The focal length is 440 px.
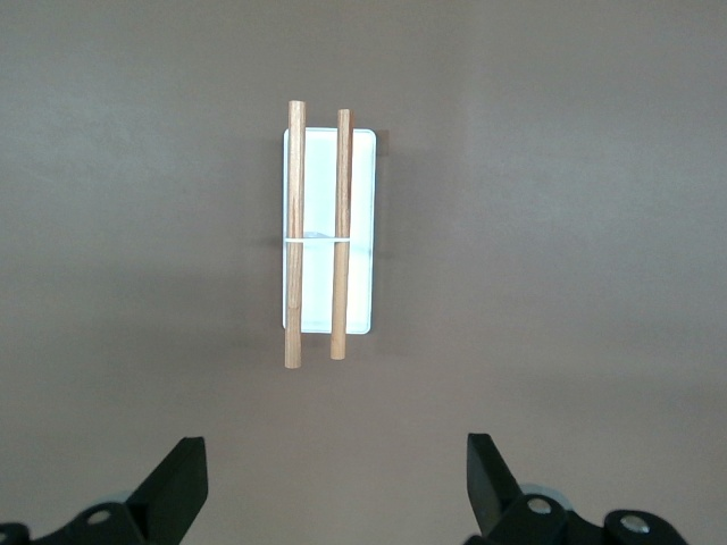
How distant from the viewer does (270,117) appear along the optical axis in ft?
1.667

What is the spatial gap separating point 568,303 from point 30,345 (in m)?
0.667

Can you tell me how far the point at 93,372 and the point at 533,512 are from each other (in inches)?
23.28

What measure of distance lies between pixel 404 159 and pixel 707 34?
36.5 centimetres

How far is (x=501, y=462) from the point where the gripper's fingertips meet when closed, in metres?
0.063

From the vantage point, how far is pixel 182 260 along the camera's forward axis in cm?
53.0

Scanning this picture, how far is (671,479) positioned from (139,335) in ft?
2.298

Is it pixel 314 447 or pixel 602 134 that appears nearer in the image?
pixel 602 134

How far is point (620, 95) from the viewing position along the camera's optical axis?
0.502m

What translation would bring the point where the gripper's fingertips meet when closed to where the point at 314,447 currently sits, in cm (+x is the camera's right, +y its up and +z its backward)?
(-5.7, -15.5, -39.5)

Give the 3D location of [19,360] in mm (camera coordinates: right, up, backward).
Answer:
(-435, -104, -546)

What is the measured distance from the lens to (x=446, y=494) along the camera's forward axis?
0.567m

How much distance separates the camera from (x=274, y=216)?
1.713 feet

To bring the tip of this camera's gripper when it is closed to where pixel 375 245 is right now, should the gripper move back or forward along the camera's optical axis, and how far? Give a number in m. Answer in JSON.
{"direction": "forward", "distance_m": 0.362}

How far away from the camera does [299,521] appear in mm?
573

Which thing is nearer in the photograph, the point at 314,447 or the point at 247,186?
the point at 247,186

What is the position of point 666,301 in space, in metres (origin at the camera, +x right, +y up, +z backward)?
(0.365, -0.029, -0.532)

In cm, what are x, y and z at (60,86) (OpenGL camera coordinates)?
(-35.4, 22.1, -50.5)

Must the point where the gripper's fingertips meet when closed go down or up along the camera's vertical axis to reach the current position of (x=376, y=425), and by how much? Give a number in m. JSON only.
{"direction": "down", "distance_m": 0.124}

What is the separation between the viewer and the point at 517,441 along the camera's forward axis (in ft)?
1.825

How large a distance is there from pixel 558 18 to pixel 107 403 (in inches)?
27.97

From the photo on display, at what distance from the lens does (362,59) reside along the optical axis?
49.9cm

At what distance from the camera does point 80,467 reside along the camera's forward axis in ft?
1.850

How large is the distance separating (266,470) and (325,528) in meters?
0.111

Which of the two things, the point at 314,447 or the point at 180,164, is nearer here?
the point at 180,164
